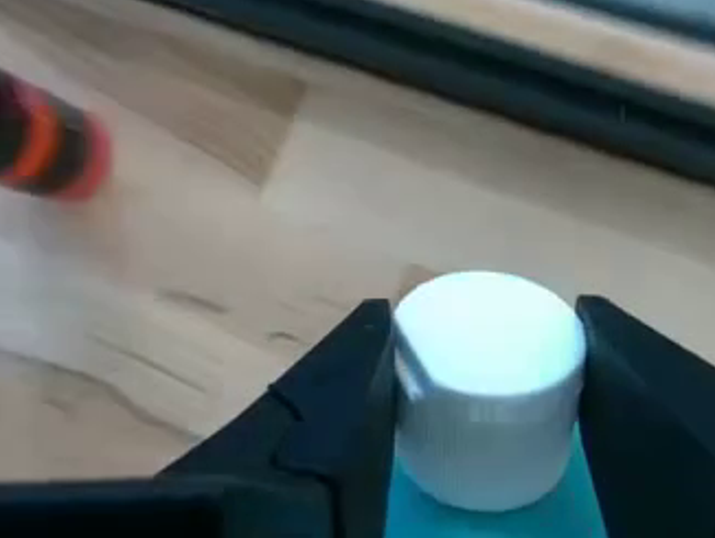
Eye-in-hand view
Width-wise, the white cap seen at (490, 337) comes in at 2 cm.
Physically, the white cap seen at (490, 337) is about 3 cm in length.
